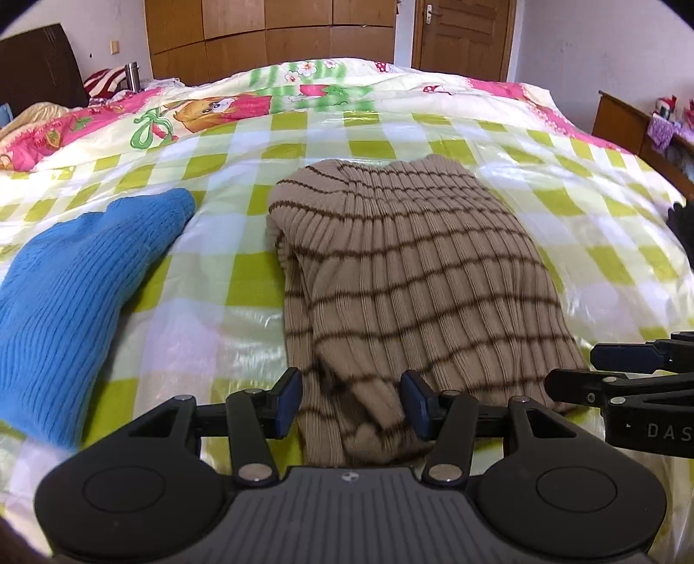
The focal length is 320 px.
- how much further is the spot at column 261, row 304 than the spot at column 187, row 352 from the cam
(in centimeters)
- 3.3 cm
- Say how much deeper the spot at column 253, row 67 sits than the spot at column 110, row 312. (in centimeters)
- 147.3 cm
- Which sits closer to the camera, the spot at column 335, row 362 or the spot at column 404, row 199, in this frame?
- the spot at column 335, row 362
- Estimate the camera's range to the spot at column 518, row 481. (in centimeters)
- 5.2 cm
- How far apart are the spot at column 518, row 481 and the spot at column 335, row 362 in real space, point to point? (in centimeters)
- 10.9 cm
